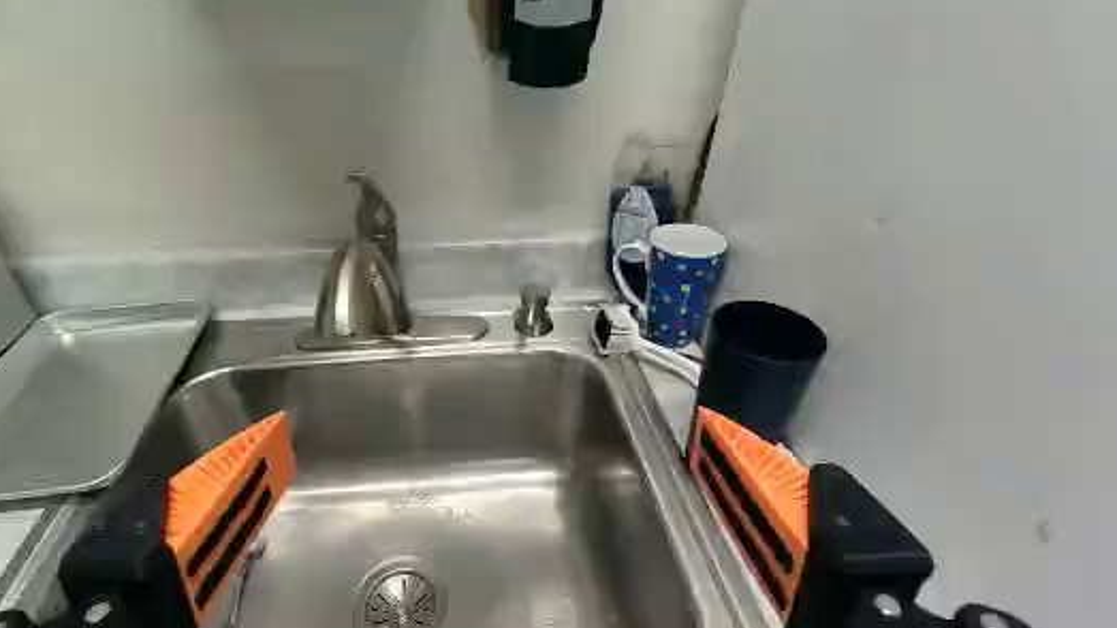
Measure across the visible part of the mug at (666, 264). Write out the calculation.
Physical size ≈ 13.1 cm
Edges: (647, 322), (681, 223)
Size in the image = √((681 - 647)² + (322 - 223)²) = 105 px
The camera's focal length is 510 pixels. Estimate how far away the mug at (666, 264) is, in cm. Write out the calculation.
Depth = focal length × physical size / size in the image = 510 × 13.1 / 105 = 63.6 cm
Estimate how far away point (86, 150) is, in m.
0.621
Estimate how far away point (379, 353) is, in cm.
66.9
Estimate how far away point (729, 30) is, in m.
0.608
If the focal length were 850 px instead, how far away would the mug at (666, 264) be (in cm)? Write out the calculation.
Depth = focal length × physical size / size in the image = 850 × 13.1 / 105 = 106.0 cm
